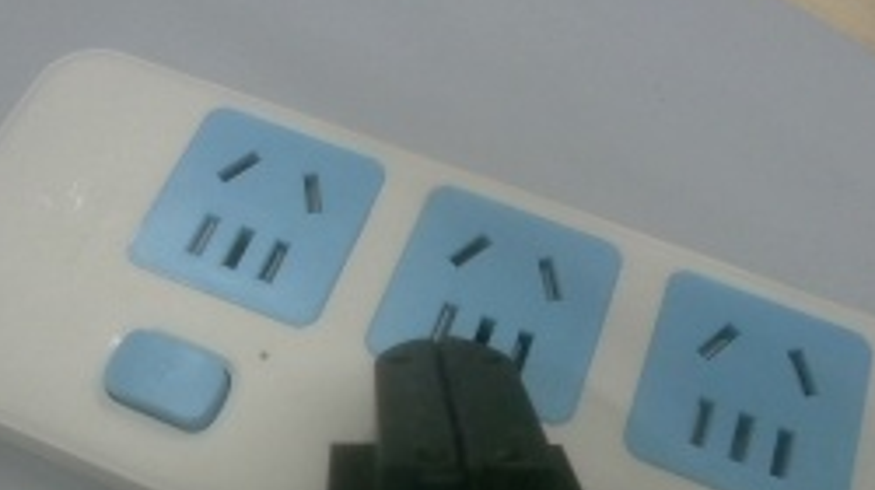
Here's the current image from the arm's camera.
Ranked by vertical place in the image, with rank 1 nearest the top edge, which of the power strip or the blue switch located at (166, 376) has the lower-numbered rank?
The power strip.

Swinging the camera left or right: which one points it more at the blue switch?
Left.

